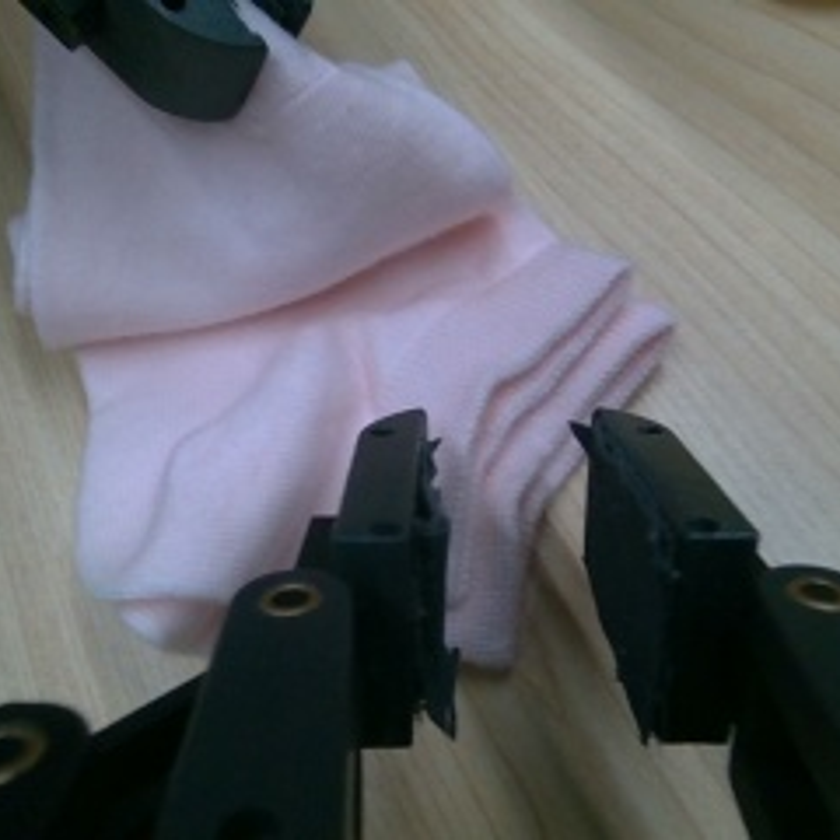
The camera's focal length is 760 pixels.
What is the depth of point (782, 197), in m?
0.146
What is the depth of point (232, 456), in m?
0.097
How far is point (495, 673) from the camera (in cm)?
11.0
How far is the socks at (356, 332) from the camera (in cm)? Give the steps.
Actual size: about 10.3 cm
Opposite edges: (32, 317), (664, 348)
Apparent size = sqrt((664 - 32)^2 + (348 - 317)^2) = 633 px
Distance = focal length * actual size / apparent size = 760 * 10.3 / 633 = 12.4 cm
